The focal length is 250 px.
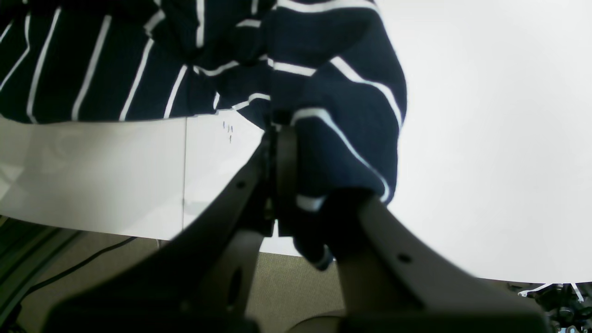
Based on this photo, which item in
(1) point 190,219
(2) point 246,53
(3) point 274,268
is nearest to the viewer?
(2) point 246,53

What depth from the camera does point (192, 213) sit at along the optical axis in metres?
0.235

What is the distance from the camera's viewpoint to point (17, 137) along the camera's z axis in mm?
198

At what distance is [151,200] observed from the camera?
0.228 m

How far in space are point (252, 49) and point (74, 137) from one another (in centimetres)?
16.2

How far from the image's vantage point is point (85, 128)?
0.199 meters

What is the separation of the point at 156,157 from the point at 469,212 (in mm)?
302

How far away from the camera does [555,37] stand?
0.642 ft

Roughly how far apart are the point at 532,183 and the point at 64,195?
44.0 cm

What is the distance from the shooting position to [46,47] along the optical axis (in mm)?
162

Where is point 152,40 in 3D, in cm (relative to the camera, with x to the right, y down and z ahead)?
(-9.6, -8.4, 16.9)

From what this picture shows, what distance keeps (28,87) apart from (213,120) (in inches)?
4.80

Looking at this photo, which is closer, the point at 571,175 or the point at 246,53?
the point at 246,53

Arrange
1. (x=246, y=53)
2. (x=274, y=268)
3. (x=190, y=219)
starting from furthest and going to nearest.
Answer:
(x=274, y=268) → (x=190, y=219) → (x=246, y=53)

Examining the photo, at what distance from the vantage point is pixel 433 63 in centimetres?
19.8

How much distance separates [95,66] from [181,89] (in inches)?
2.14

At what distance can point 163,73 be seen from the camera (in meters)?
0.179

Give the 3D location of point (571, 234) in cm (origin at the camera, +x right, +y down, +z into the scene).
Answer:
(31.2, 7.6, 28.1)

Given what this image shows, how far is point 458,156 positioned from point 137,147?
0.280 meters

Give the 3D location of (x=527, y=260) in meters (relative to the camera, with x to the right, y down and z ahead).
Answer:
(0.268, 0.109, 0.291)

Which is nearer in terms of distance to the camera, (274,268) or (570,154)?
(570,154)

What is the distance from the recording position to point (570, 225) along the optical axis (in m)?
0.276
